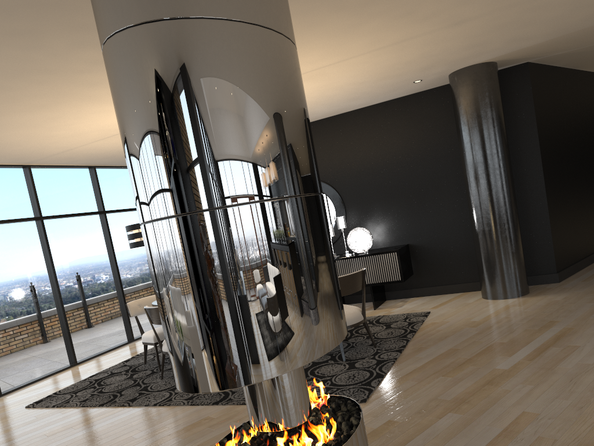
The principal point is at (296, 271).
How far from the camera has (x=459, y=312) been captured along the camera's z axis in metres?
5.89

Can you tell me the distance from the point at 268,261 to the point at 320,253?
29cm

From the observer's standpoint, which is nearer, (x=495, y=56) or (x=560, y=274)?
(x=495, y=56)

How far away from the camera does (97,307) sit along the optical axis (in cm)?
747

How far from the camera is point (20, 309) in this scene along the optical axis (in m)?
6.41

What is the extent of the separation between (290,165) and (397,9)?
2495 millimetres

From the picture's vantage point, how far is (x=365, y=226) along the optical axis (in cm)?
738

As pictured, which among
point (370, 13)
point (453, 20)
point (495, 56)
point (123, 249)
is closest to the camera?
point (370, 13)

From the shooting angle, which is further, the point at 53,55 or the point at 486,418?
the point at 53,55

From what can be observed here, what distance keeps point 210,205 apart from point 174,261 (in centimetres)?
22

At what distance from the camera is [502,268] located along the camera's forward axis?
606 centimetres

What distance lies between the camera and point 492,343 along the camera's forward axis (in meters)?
4.54

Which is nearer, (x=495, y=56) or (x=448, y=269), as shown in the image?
(x=495, y=56)

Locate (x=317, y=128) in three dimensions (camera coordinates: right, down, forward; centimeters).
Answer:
(29, -209, 743)

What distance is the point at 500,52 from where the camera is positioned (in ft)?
18.0

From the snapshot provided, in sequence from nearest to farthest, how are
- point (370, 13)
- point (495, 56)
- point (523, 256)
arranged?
point (370, 13), point (495, 56), point (523, 256)

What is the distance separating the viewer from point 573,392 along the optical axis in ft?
10.7

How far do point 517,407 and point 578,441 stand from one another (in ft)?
1.73

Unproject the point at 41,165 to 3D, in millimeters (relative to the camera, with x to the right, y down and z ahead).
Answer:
(-3434, -1435, 6882)

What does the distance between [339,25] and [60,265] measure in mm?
5098

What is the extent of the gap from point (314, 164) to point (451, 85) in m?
4.77

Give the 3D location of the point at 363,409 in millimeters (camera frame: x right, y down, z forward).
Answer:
(474, 968, 3622)

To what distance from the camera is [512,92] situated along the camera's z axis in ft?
20.7
